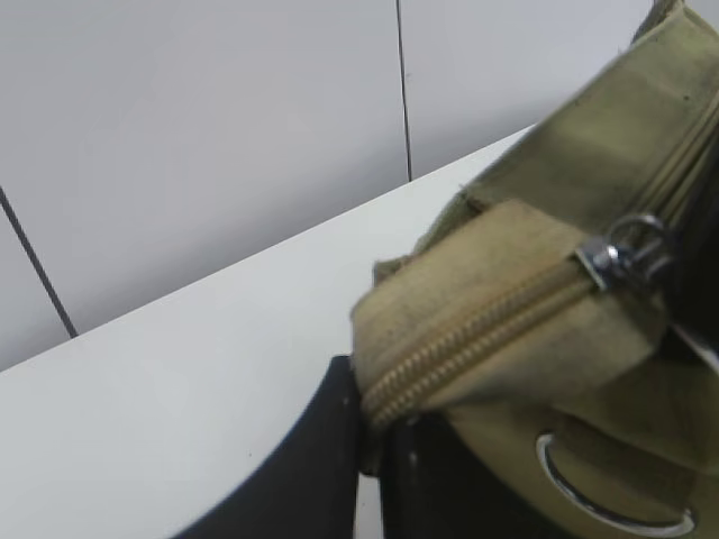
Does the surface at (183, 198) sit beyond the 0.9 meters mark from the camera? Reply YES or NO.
NO
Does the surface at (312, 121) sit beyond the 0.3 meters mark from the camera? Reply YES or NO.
YES
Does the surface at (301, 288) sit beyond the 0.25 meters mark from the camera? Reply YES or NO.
YES
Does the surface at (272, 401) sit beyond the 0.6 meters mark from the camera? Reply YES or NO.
NO
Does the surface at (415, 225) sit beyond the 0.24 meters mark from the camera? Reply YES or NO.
YES
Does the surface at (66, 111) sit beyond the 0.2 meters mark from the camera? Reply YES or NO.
YES
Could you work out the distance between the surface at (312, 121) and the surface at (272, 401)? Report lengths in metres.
~0.254 meters
